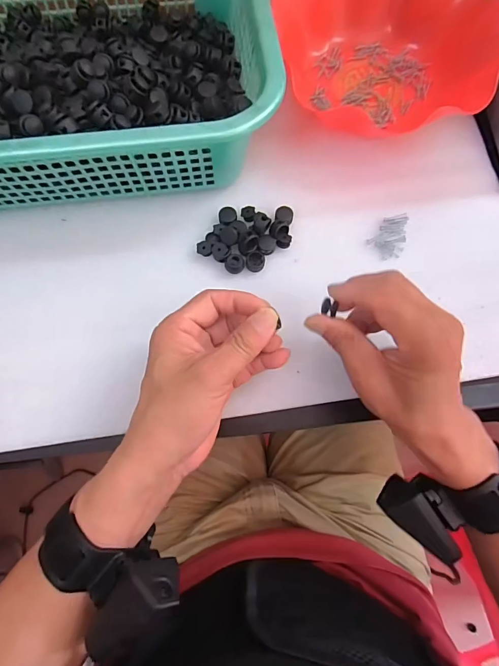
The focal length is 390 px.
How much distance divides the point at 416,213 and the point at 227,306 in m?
0.221

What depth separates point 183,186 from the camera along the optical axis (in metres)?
0.359

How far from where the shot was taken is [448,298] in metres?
0.345

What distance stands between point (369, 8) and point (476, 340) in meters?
0.374

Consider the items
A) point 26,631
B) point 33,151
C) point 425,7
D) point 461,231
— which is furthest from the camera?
point 425,7

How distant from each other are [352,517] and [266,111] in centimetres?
41.4

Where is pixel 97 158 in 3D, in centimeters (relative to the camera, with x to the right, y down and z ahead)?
(-12.0, -13.8, 30.6)

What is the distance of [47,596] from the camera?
239mm

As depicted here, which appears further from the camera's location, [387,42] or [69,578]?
[387,42]

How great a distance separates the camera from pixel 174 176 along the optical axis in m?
0.340

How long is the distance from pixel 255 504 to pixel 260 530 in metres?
0.029

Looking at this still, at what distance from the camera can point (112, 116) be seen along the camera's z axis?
11.43 inches

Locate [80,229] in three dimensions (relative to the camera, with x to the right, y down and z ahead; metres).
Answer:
(-0.158, -0.097, 0.363)

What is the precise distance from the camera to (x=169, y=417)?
0.233 metres

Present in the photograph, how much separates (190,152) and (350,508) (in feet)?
1.316

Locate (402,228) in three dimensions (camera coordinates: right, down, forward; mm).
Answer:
(144, -99, 365)

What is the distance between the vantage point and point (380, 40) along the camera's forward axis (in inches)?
16.86

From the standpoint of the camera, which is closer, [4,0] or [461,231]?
[461,231]

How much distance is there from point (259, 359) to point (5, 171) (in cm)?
24.7

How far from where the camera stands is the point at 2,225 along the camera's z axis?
0.355 metres

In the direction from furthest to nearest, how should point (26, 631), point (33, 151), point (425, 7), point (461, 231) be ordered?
point (425, 7) → point (461, 231) → point (33, 151) → point (26, 631)

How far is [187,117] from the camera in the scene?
0.322 meters

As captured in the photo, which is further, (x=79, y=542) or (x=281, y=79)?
(x=281, y=79)
